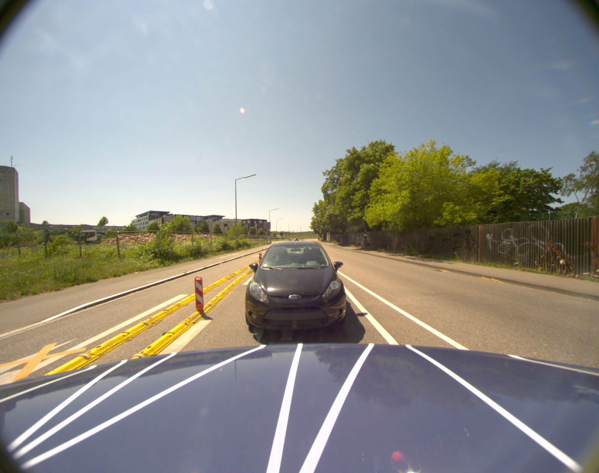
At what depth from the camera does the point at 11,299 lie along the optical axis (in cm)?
545

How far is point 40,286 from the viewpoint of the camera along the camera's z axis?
6.26 m

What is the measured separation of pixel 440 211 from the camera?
13651mm

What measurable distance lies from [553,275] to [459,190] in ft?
23.3

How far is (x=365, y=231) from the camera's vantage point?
29.4 metres

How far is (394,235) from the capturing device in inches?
759

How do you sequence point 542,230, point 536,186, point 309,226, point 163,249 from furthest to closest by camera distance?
point 309,226, point 536,186, point 163,249, point 542,230

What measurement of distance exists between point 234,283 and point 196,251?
380 inches

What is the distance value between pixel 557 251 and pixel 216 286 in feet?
40.5

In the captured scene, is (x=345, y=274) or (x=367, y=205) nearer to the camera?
(x=345, y=274)

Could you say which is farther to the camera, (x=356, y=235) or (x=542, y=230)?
(x=356, y=235)

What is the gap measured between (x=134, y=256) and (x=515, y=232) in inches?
772

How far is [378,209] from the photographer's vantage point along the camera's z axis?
603 inches

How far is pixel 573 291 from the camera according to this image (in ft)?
20.0

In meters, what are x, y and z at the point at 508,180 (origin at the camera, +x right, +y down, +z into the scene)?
(45.76, -12.82, 46.26)

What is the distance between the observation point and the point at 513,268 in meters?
9.30

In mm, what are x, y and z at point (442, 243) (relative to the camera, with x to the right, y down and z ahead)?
(9101, 285, 13459)

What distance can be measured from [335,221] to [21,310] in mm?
33804

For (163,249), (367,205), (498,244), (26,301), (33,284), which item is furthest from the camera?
(367,205)

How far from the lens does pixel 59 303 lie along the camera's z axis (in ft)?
18.3

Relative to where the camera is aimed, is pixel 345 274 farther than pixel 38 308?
Yes

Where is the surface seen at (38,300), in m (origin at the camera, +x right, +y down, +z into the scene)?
(-7.31, 1.70, 5.86)

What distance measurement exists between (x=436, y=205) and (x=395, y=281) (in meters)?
8.93
